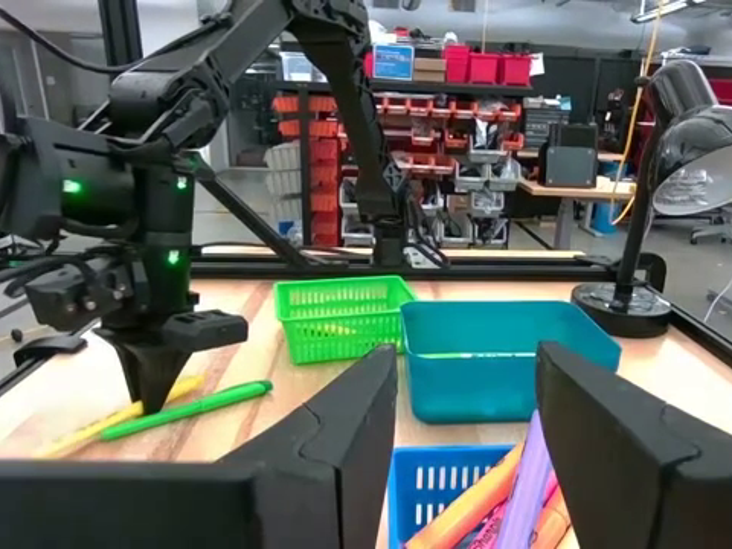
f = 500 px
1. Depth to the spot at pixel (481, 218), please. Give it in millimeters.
2277 millimeters
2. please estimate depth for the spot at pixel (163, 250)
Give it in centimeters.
39.1 centimeters
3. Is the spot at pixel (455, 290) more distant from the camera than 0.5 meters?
yes
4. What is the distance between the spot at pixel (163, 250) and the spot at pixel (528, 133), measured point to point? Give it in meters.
2.290 meters
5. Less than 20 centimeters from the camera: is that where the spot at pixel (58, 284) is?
no
